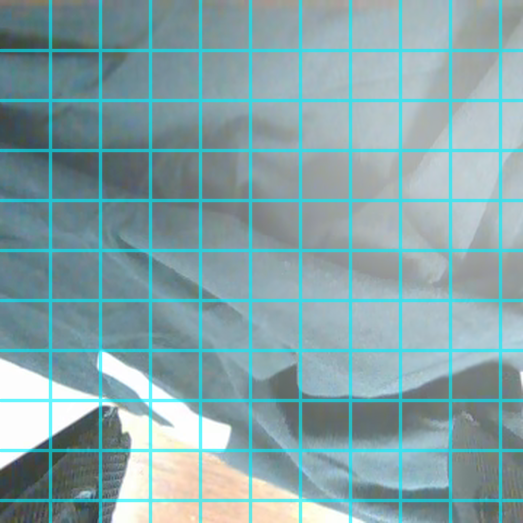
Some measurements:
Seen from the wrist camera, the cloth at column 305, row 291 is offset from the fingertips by 0.3 in right.
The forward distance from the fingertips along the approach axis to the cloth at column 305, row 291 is 3.1 in.
